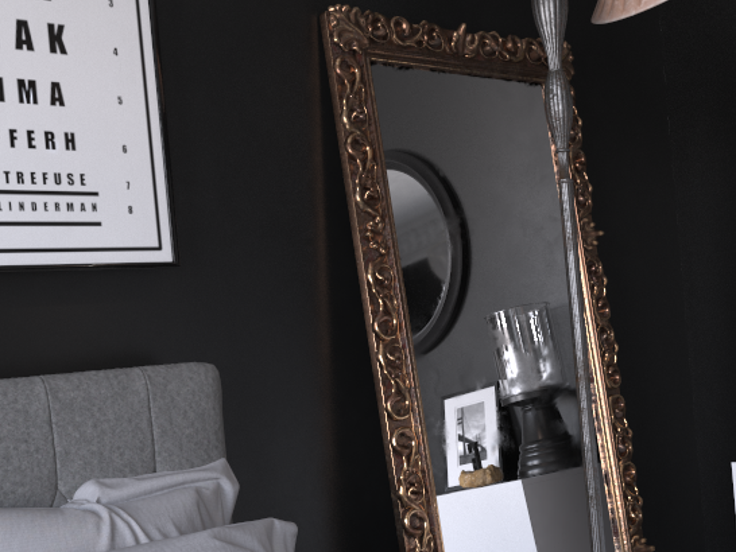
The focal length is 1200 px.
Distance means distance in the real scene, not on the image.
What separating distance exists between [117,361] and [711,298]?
2256mm

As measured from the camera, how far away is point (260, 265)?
2.97 metres

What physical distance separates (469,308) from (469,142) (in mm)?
490

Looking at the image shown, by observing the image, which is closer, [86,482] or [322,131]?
[86,482]

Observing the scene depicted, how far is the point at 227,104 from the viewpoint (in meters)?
2.95

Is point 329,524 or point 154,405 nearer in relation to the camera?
point 154,405

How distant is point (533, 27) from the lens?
3.77 meters

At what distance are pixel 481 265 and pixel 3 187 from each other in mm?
1406

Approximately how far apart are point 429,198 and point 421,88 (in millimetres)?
314

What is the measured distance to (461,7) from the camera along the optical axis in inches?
140

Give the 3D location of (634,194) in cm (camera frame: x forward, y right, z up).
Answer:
(404, 89, 27)

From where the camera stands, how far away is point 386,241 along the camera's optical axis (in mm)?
3137

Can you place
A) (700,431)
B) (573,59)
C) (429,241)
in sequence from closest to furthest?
(429,241) < (573,59) < (700,431)

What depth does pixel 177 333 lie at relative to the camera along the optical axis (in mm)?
2780

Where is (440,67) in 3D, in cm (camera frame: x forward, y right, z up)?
(340, 20, 58)

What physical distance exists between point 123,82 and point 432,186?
0.96m

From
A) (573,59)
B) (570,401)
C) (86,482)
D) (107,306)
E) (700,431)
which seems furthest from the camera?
(700,431)

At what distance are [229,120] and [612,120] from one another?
5.11ft

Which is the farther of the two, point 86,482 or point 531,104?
point 531,104

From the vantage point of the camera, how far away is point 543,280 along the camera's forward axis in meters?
3.55

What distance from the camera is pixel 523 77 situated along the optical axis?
3636 mm

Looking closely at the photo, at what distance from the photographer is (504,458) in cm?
329

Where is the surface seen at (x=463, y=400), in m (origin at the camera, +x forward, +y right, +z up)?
(3.22, 0.26, -0.34)
